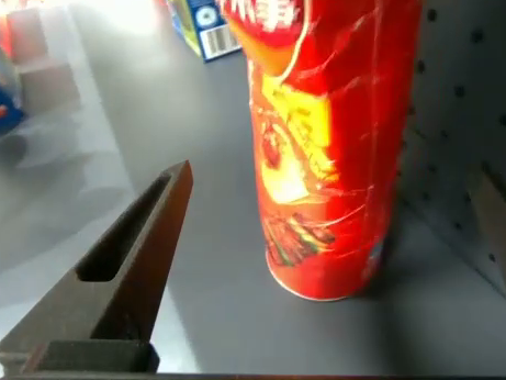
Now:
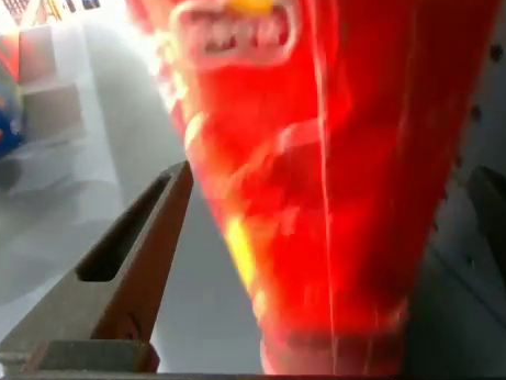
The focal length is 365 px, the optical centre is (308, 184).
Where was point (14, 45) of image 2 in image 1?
[4, 27]
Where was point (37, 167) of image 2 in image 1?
[42, 140]
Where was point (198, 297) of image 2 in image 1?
[199, 239]
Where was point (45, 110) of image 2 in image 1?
[42, 87]
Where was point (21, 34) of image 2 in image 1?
[8, 16]
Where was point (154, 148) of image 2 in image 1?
[150, 118]
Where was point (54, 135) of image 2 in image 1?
[54, 110]
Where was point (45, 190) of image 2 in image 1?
[53, 158]
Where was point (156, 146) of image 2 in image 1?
[151, 116]
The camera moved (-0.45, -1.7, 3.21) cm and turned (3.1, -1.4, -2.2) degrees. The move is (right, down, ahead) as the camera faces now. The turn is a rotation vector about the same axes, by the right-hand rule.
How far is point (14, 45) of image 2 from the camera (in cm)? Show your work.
In image 1: (4, 27)
Lens distortion: small
Corrected for the turn = (4, 27) rotated by (-3.1, 1.4, 2.2) degrees = (31, 42)
Parallax in x = 31 - 14 = 17 px
Pixels from centre = 31 - 308 = -277 px
Depth = (focal length * move right - pixels from centre * move ahead) / parallax = (365 * (-0.45) - (-277) * 3.21) / 17 = (-164.25 - (-889.17)) / 17 = 724.92 / 17 = 42.6 cm
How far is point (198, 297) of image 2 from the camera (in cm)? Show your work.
In image 1: (199, 239)
Lens distortion: small
Corrected for the turn = (199, 239) rotated by (-3.1, 1.4, 2.2) degrees = (205, 255)
Parallax in y = 255 - 297 = -42 px
Pixels from centre = 255 - 184 = 71 px
Depth = (focal length * move down - pixels from centre * move ahead) / parallax = (365 * (-1.7) - 71 * 3.21) / (-42) = (-620.5 - 227.91) / (-42) = -848.41 / (-42) = 20.2 cm
